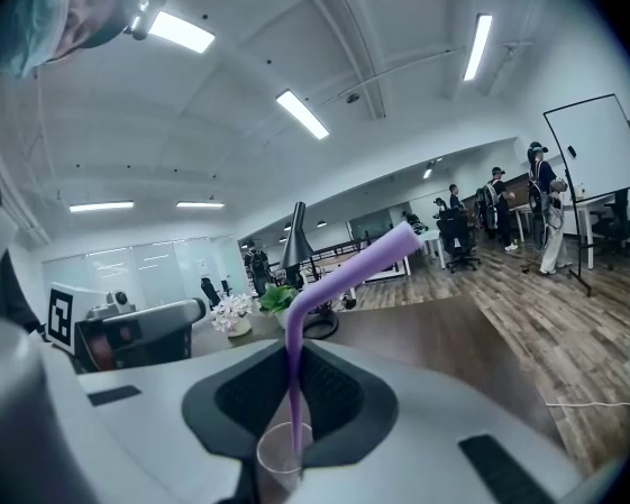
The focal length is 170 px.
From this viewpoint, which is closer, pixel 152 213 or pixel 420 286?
pixel 420 286

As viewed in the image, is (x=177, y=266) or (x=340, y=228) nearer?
(x=177, y=266)

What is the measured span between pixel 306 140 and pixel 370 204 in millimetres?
2968

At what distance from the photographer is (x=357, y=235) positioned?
228.32 inches

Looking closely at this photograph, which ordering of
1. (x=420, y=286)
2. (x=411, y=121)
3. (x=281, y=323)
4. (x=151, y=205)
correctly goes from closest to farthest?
1. (x=281, y=323)
2. (x=420, y=286)
3. (x=411, y=121)
4. (x=151, y=205)

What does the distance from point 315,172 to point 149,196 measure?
4299mm

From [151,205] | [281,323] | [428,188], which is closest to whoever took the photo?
[281,323]

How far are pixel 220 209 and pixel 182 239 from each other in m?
1.704

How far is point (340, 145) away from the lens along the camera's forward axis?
3559 millimetres

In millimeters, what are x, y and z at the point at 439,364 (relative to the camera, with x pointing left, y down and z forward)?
(-278, 239, 285)

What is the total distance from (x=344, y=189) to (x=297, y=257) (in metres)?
3.531

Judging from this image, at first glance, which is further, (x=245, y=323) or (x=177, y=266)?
(x=177, y=266)

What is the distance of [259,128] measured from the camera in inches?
112.87

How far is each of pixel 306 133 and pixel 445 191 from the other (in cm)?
445.3

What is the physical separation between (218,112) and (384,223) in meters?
5.210

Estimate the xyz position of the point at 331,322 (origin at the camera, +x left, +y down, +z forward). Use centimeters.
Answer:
(-6.8, 27.3, 62.5)

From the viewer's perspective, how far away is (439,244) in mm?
2878

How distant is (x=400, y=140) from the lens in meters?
3.021

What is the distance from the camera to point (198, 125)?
218.4 centimetres

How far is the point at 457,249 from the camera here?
2.441 m

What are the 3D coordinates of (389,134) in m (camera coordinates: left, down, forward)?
(-1.595, -2.486, 3.084)

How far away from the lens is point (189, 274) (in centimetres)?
384.7

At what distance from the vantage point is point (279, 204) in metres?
4.552
